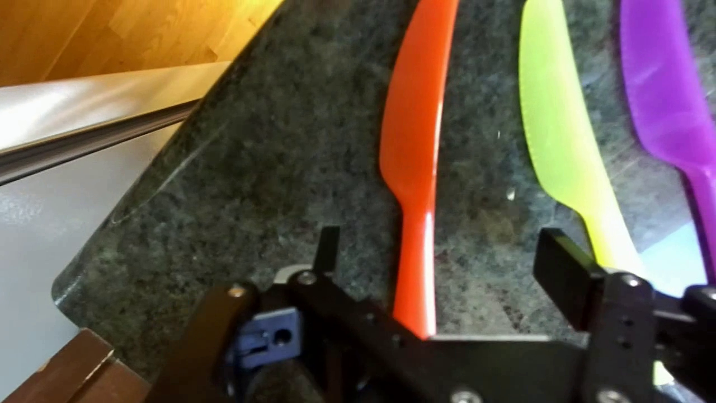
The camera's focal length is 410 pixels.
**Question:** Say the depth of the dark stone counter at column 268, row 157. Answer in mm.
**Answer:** 169 millimeters

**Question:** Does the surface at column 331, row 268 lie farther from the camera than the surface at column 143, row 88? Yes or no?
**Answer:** no

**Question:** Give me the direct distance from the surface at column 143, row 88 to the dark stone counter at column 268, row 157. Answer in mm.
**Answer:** 391 millimeters

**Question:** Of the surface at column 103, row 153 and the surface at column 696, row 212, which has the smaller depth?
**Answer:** the surface at column 696, row 212

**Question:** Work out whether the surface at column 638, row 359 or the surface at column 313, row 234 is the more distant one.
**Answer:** the surface at column 313, row 234

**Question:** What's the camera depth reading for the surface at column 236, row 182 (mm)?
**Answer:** 175 millimeters

